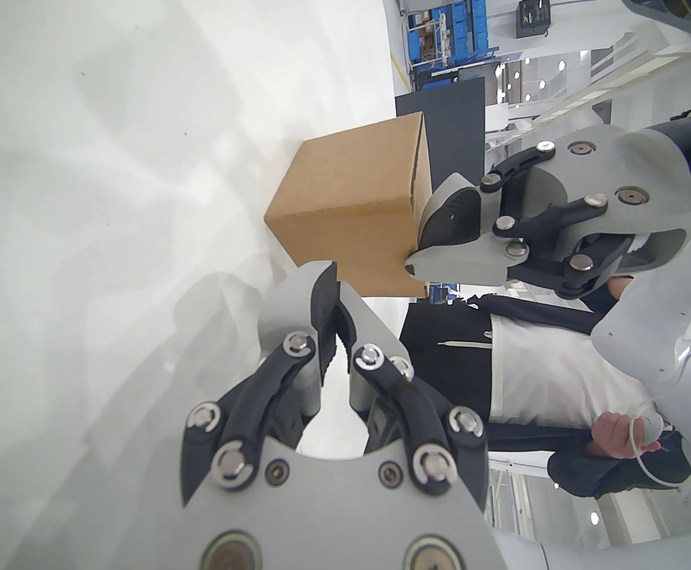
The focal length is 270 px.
### Estimate how far the spot at (248, 555) lies from the spot at (242, 176) in the physical scene. I need it in meters. Leave out the unit.
0.153

### distance camera the spot at (503, 84)
I need it in meters. Leave out the unit.
6.472

### 0.07 meters — is the spot at (217, 135) closer than that to the camera? Reply YES or NO.
NO.

### Please estimate how far the spot at (217, 135) lies from the spot at (237, 354). I need it in meters. Leave out the unit.
0.112

### The spot at (248, 555) — depth? I need it in meters. Leave out the unit.
0.049

### Can you estimate how far the spot at (503, 84) is from the spot at (313, 81)? I need it in meters. Leave out the unit.
8.854

### what depth is the spot at (242, 176) at
I need it in meters. Leave out the unit.
0.144

